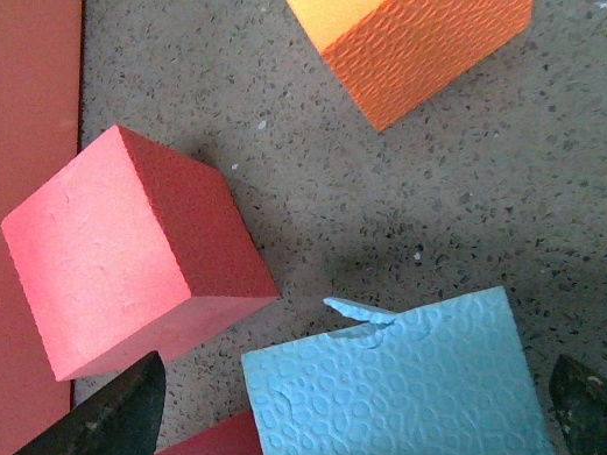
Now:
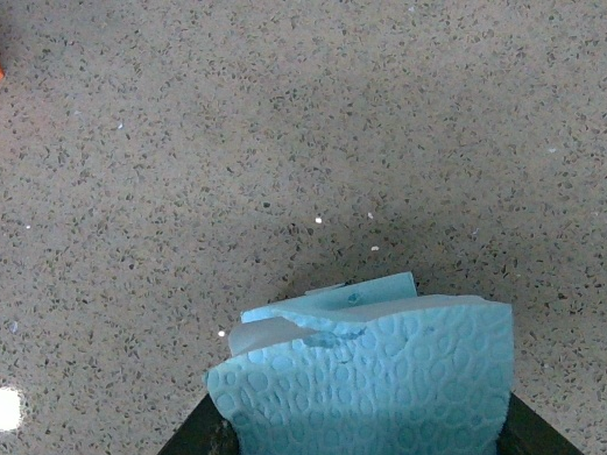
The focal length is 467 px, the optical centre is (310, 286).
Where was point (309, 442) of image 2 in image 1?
moved
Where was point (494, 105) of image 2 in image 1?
out of view
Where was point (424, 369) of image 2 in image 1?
moved
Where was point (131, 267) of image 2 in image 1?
out of view
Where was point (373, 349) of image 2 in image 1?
moved
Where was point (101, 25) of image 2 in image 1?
out of view
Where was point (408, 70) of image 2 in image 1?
out of view
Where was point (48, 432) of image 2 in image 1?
out of view
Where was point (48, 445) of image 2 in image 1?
out of view
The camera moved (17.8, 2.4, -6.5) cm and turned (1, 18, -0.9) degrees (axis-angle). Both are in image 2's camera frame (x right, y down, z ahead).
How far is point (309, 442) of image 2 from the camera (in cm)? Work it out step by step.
Match in image 1: it moved, so can't triangulate
Depth ≈ 7.7 cm
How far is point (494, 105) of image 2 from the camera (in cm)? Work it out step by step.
Match in image 1: out of view, so can't triangulate
Depth ≈ 21.7 cm
